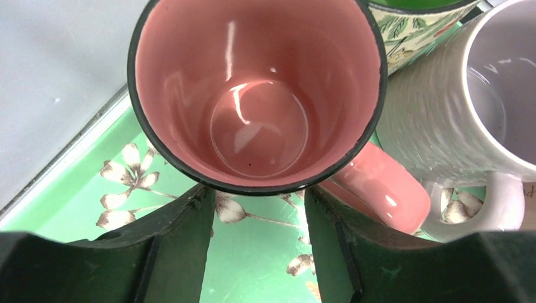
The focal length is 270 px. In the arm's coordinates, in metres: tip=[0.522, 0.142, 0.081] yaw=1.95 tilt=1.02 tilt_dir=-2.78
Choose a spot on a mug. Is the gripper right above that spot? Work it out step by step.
Mug: at (257, 75)
Going straight down, the gripper lands at: (258, 186)
Error right in the image ≈ -0.001 m
Error up in the image ≈ 0.056 m
Image right, in the arm's axes = (cos(yaw), sin(yaw)) = (cos(1.95), sin(1.95)) = (-0.370, 0.929)
Image up, in the arm's axes = (-sin(yaw), cos(yaw)) = (-0.929, -0.370)
Move = error right * image right + error up * image up = -0.001 * (-0.370, 0.929) + 0.056 * (-0.929, -0.370) = (-0.052, -0.022) m
New position = tip + move = (0.522, 0.142) + (-0.052, -0.022) = (0.470, 0.120) m
Length of the move = sqrt((-0.052)^2 + (-0.022)^2) = 0.056 m
Lined up (within 0.02 m)? 0.056 >= 0.02, so no
